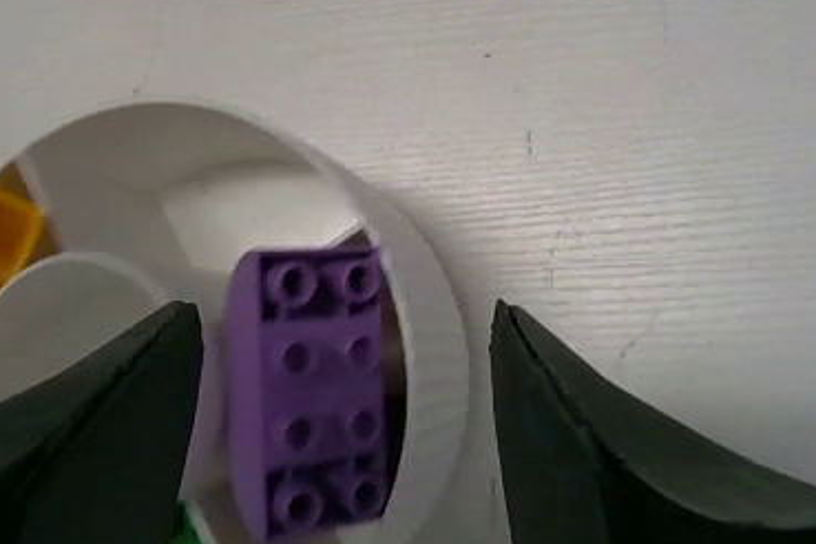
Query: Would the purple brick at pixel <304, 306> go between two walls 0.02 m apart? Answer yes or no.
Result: no
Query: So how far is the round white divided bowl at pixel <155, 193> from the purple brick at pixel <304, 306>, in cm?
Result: ~13 cm
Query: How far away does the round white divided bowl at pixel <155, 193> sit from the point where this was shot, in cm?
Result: Roughly 30 cm.
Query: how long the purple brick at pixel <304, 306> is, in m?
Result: It measures roughly 0.06 m.
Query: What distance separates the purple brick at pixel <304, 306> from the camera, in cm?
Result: Around 19 cm.
